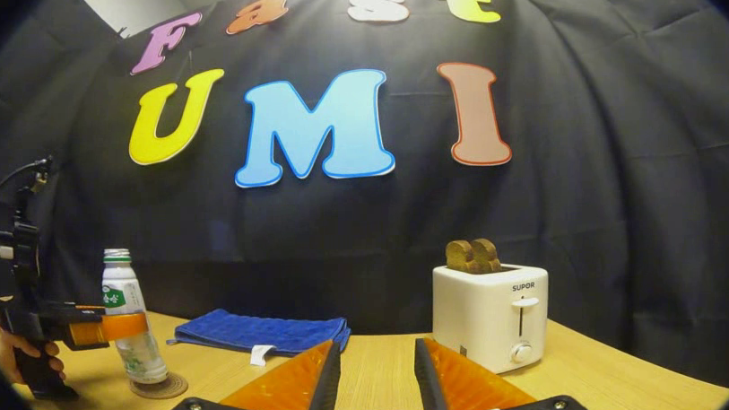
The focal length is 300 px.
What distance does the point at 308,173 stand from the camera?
0.61 meters

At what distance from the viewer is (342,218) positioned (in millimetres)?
597

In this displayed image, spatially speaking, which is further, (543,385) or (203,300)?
(203,300)

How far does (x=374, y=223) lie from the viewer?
59.2 cm

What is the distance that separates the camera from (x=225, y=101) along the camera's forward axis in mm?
662

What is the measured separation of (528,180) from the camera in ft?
1.91

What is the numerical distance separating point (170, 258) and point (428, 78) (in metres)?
0.83

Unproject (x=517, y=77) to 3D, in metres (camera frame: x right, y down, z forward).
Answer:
(0.407, -0.397, 0.618)

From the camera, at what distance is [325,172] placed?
609 mm

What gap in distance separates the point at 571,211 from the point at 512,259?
0.19 meters

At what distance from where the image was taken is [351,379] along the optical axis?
351 mm

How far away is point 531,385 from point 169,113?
3.451ft

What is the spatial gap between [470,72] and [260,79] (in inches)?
21.75

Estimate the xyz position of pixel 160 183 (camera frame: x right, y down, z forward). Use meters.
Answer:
(-0.545, -0.075, 0.624)

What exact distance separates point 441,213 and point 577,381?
0.45m

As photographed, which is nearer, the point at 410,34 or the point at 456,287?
the point at 456,287

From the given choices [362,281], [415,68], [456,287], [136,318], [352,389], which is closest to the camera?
[136,318]

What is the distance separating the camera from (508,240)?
0.57m

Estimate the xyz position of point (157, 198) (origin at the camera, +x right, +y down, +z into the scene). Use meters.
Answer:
(-0.553, -0.028, 0.617)

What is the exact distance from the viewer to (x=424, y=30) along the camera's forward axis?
670 mm

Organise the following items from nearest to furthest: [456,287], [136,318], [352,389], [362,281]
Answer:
[136,318]
[352,389]
[456,287]
[362,281]

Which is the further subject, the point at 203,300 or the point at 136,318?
the point at 203,300

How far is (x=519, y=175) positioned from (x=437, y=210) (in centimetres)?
22.3
